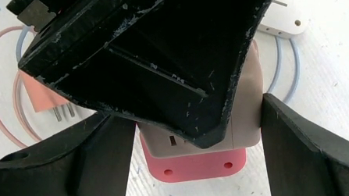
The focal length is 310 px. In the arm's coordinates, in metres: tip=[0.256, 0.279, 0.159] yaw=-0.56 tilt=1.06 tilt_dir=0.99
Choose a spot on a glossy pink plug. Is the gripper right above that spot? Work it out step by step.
Glossy pink plug: at (195, 166)
Where the gripper would land: (198, 100)
Offset right in the picture ~ 0.000 m
Offset up in the picture ~ -0.036 m
Picture right, in the arm's axes = (cos(yaw), sin(yaw)) = (cos(-0.56), sin(-0.56)) = (0.847, -0.531)
Picture up, in the arm's axes = (-sin(yaw), cos(yaw)) = (0.531, 0.847)
Move = offset right * picture right + offset up * picture up = 0.000 * (0.847, -0.531) + (-0.036) * (0.531, 0.847) = (-0.019, -0.030) m
Target = tip + move = (0.256, 0.279) + (-0.019, -0.030) = (0.237, 0.249) m
Length of the move = sqrt((-0.019)**2 + (-0.030)**2) = 0.036 m
Lined up (within 0.02 m)? 0.036 >= 0.02, so no
